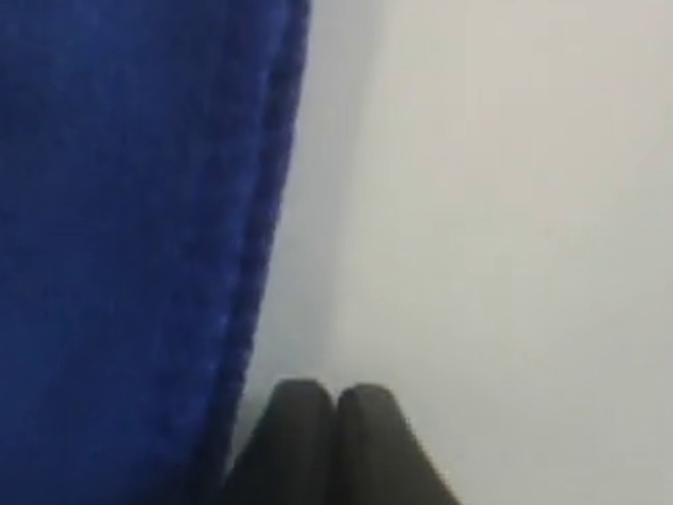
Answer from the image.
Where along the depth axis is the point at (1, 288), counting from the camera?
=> 4.7 in
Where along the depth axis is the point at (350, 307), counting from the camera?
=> 5.2 in
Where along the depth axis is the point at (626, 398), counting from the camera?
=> 5.3 in
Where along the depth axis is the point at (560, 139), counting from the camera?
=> 5.1 in
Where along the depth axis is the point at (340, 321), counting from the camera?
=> 5.2 in
